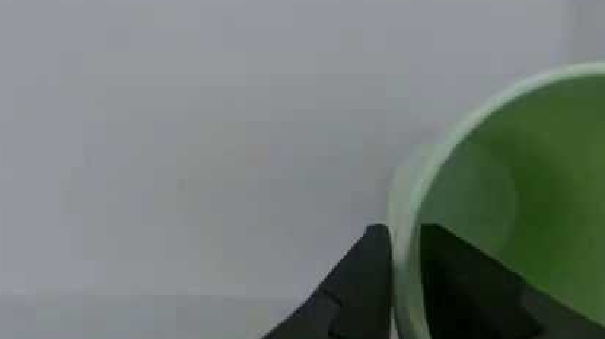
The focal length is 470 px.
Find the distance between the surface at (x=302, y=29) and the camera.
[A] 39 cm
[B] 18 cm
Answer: B
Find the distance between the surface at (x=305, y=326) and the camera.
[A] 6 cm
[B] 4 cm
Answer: A
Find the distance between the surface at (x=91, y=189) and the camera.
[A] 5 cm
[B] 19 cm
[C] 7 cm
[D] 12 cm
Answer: B
